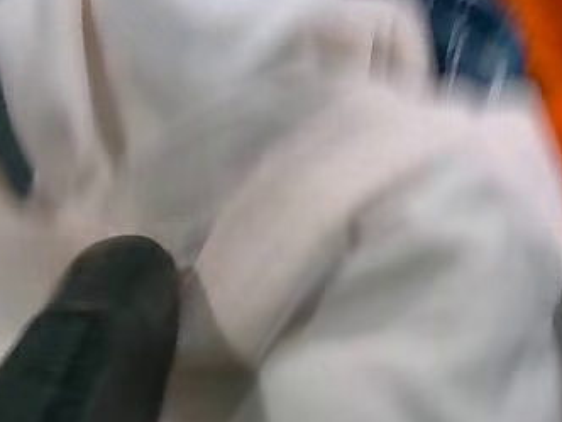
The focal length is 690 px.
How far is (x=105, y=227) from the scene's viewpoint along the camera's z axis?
121 mm

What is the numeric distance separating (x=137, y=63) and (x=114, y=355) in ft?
0.226

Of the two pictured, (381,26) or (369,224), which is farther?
(381,26)

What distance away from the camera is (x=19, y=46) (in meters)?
0.140

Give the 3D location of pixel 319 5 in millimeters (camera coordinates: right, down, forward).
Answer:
(7, -37, 126)

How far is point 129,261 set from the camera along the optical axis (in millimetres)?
98

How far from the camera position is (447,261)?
0.321 ft

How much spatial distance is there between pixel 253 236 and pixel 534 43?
127mm

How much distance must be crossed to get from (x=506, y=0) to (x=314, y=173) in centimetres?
12.9

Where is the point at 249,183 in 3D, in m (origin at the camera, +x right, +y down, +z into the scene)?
(-0.005, -0.004, 0.110)

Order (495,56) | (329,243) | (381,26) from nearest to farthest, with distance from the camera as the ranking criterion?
1. (329,243)
2. (381,26)
3. (495,56)

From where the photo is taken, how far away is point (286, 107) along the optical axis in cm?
11.3

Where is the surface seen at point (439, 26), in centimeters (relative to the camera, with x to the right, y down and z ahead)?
(3.9, -4.6, 16.9)

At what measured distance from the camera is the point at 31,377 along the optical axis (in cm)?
6.6

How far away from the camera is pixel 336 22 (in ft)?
0.409

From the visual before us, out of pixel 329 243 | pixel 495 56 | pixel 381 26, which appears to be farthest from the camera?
pixel 495 56

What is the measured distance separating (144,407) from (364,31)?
3.07 inches

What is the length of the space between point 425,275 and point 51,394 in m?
0.054

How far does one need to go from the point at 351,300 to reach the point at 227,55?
0.048 metres

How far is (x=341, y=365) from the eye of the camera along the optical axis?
9.7 cm

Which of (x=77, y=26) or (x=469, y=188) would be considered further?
(x=77, y=26)

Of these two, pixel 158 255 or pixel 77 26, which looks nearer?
pixel 158 255

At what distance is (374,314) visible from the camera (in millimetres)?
98
